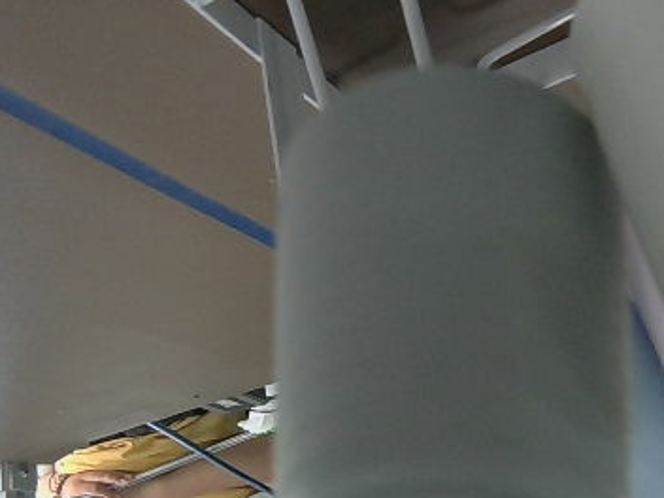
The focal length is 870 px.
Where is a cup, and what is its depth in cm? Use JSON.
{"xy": [455, 455], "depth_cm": 12.7}
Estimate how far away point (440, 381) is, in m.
0.131
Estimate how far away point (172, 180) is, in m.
0.334
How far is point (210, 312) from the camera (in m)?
0.469
